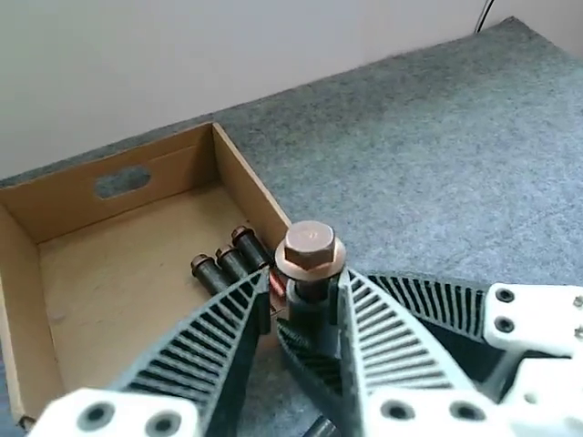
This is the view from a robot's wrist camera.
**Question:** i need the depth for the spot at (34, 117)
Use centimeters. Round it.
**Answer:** The spot at (34, 117) appears at a camera distance of 38 centimeters.

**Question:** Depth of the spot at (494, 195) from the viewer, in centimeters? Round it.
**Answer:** The spot at (494, 195) has a depth from the camera of 40 centimeters.

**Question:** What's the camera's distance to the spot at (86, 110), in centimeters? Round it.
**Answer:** Along the camera's viewing axis, the spot at (86, 110) is 40 centimeters out.

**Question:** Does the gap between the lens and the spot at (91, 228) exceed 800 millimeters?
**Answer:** no

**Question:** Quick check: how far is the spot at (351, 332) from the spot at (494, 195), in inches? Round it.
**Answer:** The spot at (494, 195) lies at a distance from the spot at (351, 332) of about 14 inches.

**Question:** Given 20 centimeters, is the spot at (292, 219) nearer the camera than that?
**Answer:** no

